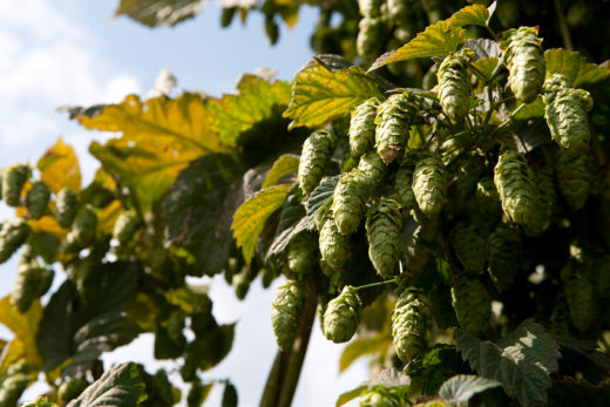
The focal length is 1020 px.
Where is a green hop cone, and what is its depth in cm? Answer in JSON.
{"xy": [384, 236], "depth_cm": 48.0}
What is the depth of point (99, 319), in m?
0.77
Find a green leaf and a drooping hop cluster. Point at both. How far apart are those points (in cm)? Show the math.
Green leaf: at (426, 45), depth ≈ 53.5 cm
Drooping hop cluster: at (568, 115), depth ≈ 48.4 cm
Gap in the image plane ≈ 7.4 cm
Depth gap = 53.5 − 48.4 = 5.1 cm
Straight-line distance = √(gap in the image plane² + depth gap²) = √(7.4² + 5.1²) = 9.0 cm
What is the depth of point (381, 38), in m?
0.75
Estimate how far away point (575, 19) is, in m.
0.74
